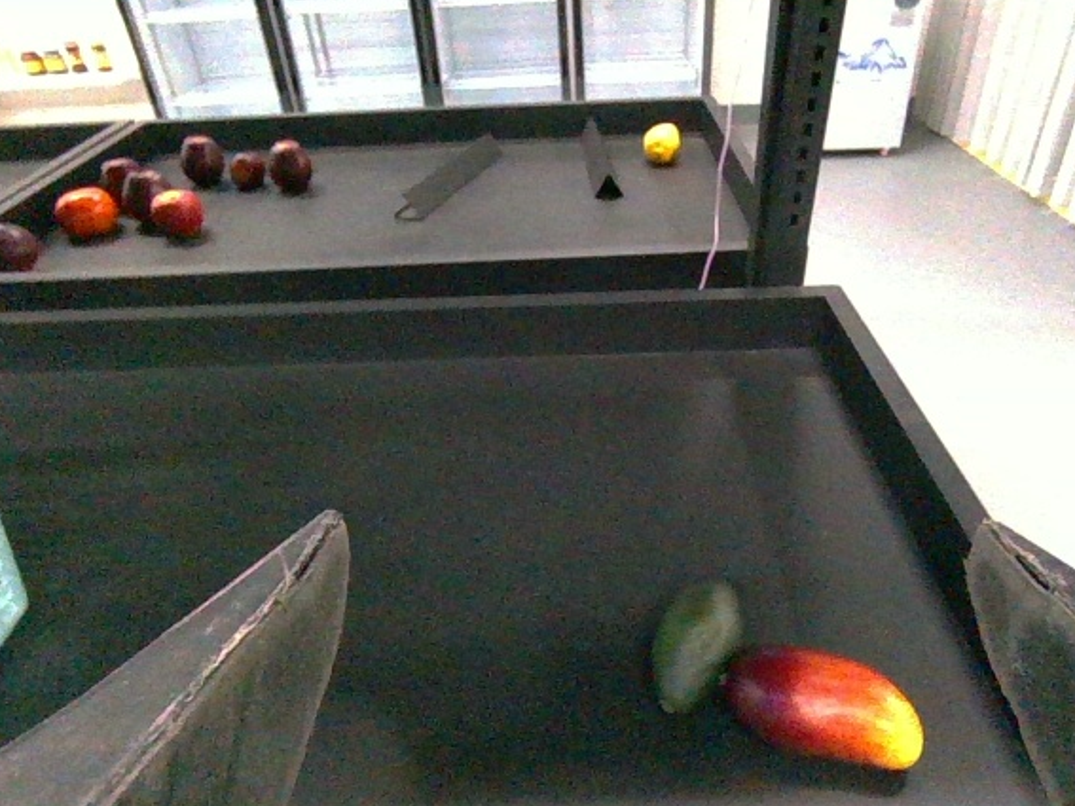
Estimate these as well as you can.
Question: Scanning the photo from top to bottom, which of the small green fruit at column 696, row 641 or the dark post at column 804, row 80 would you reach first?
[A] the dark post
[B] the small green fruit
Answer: A

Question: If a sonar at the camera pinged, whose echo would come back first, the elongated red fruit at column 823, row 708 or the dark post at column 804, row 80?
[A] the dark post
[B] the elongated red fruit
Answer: B

